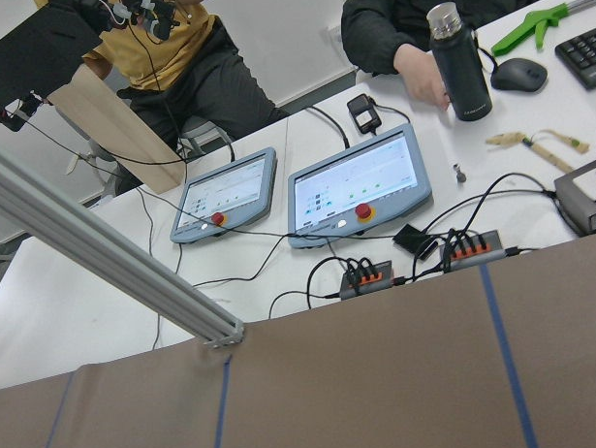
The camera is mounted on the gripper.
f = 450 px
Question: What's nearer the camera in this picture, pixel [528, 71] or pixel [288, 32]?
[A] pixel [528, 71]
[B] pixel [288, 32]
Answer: A

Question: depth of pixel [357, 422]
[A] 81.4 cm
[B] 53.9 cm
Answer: B

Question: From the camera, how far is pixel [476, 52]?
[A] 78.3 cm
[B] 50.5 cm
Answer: A

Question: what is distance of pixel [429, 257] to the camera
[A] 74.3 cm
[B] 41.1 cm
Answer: A

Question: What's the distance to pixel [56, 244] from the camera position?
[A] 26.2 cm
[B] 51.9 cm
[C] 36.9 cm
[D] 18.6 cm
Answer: B

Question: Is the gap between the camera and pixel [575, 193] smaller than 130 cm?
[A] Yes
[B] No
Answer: A

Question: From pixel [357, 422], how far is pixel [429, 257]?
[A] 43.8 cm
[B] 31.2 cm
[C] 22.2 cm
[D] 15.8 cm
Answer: B

